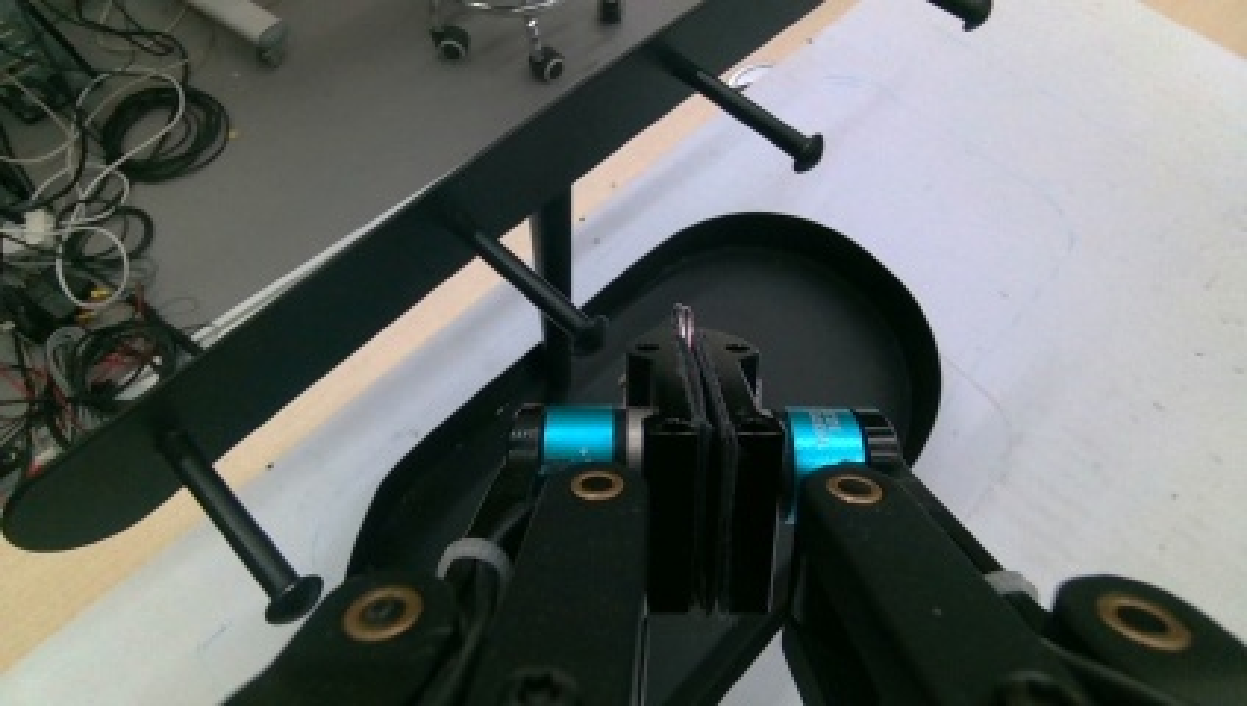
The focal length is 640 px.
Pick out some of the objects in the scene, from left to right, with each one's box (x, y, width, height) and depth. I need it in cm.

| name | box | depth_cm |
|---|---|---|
| black metal rack | [3, 0, 812, 550] | 10.9 |
| tangled cable | [100, 85, 129, 97] | 110.9 |

